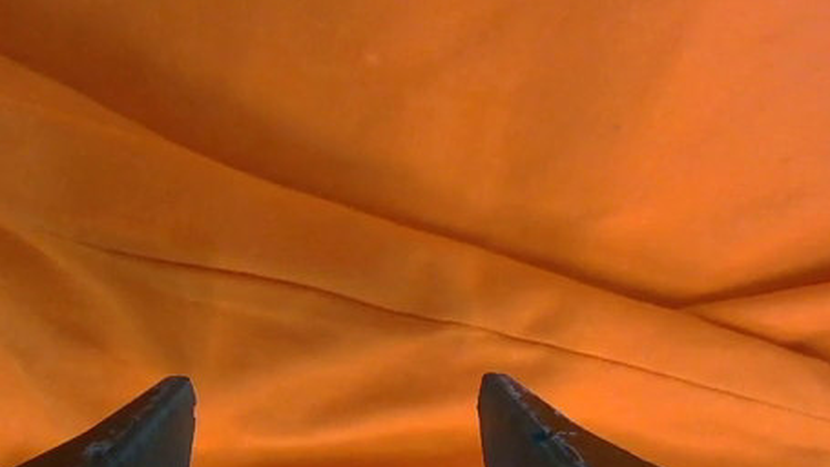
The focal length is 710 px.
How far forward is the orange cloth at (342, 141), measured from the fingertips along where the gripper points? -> Roughly 3.9 centimetres ahead of the tips.
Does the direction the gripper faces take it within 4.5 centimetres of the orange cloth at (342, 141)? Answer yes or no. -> Yes
